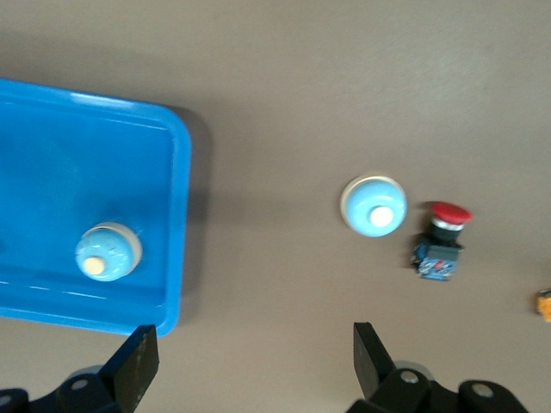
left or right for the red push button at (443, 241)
Confirmed: right.

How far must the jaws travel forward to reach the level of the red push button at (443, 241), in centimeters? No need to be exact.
Roughly 18cm ahead of the tips.

